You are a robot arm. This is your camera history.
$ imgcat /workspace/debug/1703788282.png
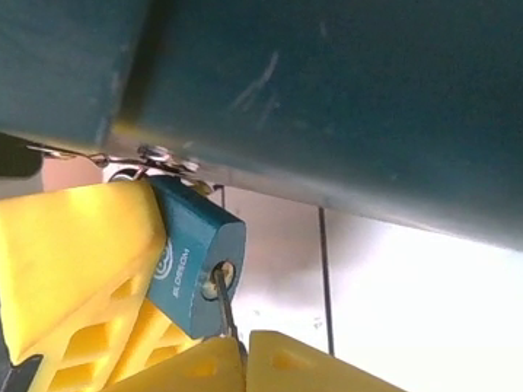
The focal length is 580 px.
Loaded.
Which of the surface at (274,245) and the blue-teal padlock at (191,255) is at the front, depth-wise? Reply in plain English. Of the surface at (274,245) and the blue-teal padlock at (191,255), the camera is closer to the blue-teal padlock at (191,255).
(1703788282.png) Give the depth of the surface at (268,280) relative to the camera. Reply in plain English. The estimated depth of the surface at (268,280) from the camera is 250 mm.
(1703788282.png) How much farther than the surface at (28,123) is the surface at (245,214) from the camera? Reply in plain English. The depth gap between the surface at (28,123) and the farther surface at (245,214) is 211 mm.
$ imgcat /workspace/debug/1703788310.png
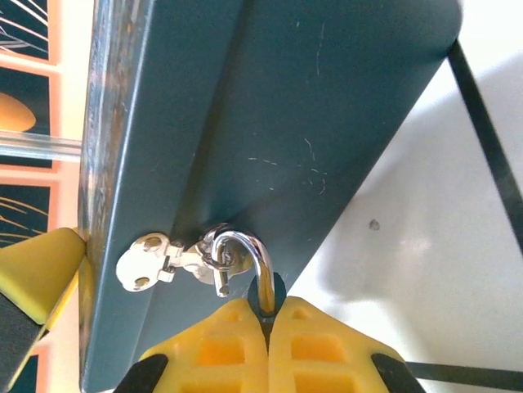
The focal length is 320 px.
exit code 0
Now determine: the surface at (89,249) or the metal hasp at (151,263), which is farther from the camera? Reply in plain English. Of the surface at (89,249) and the metal hasp at (151,263), the more remote from the camera is the surface at (89,249).
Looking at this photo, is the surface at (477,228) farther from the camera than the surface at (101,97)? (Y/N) N.
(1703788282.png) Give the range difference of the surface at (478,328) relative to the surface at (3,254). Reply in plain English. The surface at (478,328) sits deeper in the scene than the surface at (3,254), by 29 mm.
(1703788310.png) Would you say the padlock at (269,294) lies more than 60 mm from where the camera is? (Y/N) Y.
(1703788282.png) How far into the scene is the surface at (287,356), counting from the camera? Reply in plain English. The camera is separated from the surface at (287,356) by 84 mm.
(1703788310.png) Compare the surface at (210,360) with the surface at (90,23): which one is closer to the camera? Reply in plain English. In the comparison between the surface at (210,360) and the surface at (90,23), the closer to the camera is the surface at (210,360).
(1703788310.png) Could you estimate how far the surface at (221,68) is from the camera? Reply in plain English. The depth of the surface at (221,68) is 62 mm.
